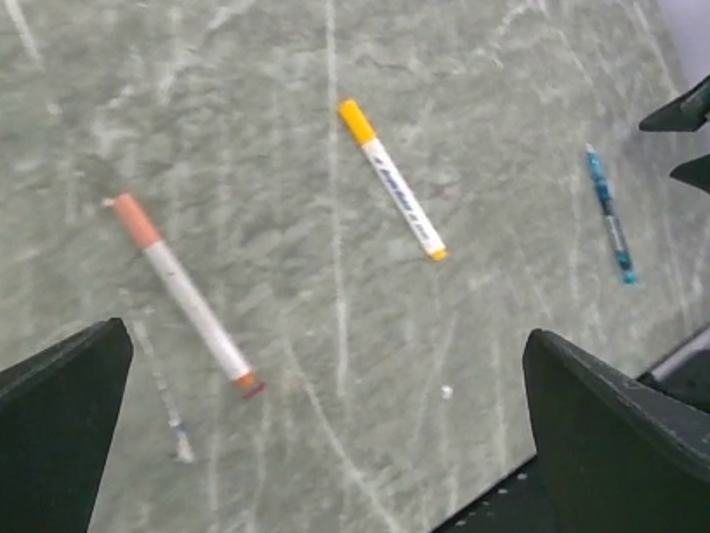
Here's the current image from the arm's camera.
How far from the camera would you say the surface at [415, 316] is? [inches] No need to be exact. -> 18
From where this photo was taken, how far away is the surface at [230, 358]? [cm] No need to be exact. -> 37
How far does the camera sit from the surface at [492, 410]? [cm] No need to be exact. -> 47
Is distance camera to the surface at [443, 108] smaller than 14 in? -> No.
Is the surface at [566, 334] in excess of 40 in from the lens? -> No.
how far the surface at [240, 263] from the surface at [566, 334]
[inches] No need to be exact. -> 11
